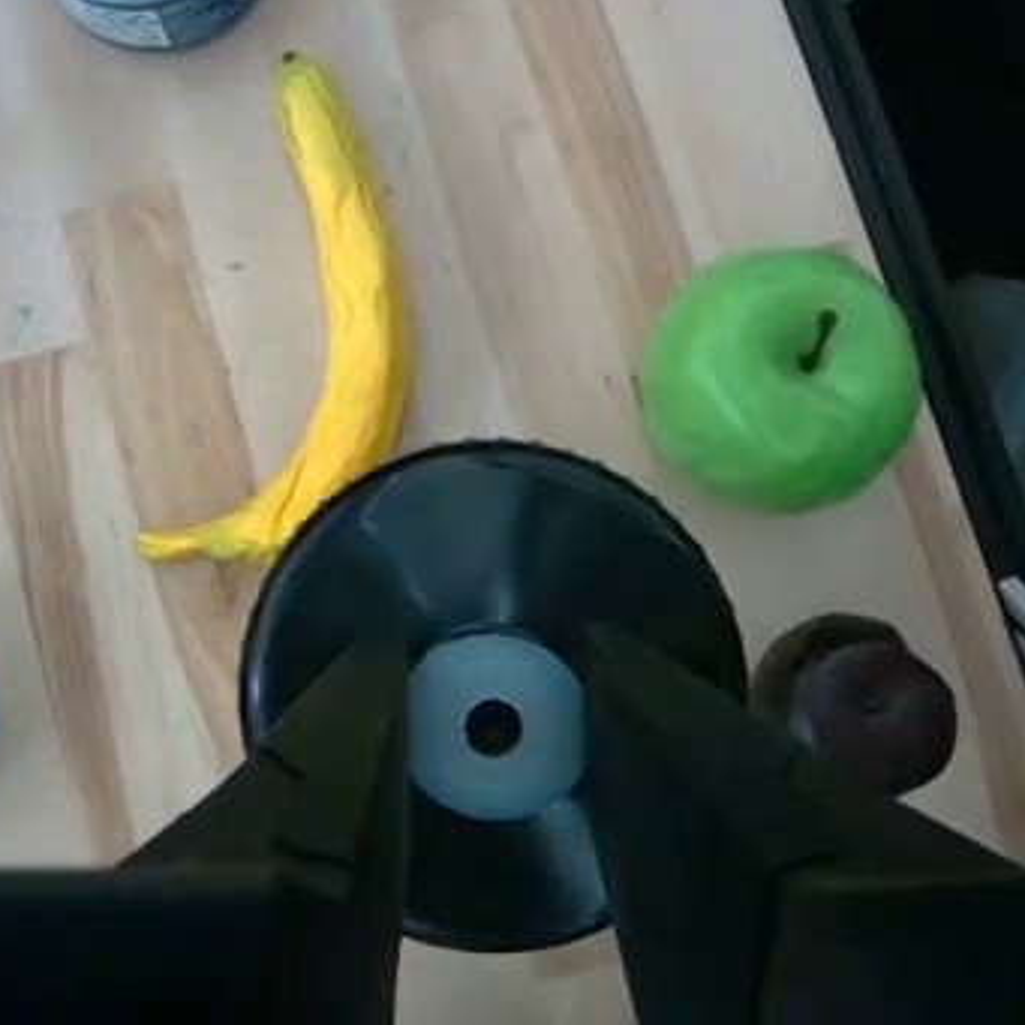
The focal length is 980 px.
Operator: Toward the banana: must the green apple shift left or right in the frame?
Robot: left
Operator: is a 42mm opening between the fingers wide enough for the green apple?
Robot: no
